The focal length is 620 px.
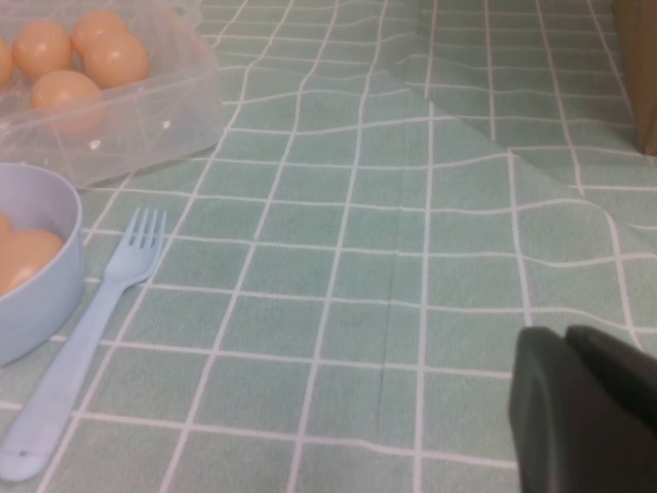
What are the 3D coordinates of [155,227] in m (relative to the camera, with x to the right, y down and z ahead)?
(-0.096, -0.015, 0.362)

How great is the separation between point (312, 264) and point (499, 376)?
0.369 feet

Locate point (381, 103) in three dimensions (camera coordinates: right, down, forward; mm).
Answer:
(44, -108, 447)

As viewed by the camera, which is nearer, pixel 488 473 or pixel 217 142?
pixel 488 473

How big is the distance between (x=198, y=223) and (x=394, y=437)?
0.177 m

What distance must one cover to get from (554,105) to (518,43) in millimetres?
107

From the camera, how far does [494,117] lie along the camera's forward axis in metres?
0.437

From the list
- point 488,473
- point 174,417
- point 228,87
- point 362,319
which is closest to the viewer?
point 488,473

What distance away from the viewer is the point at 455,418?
255 mm

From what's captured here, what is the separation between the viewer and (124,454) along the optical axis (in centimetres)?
25.1

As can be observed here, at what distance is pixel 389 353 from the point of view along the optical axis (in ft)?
0.926

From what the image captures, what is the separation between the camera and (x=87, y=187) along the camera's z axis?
1.295 ft

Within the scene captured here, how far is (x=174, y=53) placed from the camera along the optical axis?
45.9cm

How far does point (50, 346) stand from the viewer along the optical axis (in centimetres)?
29.5

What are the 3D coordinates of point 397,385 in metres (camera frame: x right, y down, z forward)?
(0.034, 0.057, 0.269)

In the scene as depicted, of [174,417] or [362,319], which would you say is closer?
[174,417]

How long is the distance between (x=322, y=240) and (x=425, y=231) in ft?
0.188

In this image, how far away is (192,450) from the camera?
0.251 metres

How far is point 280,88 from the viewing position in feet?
1.564

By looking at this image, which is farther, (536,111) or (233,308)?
(536,111)

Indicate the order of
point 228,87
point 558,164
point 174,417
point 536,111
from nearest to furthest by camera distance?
point 174,417, point 558,164, point 536,111, point 228,87

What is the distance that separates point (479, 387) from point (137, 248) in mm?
195
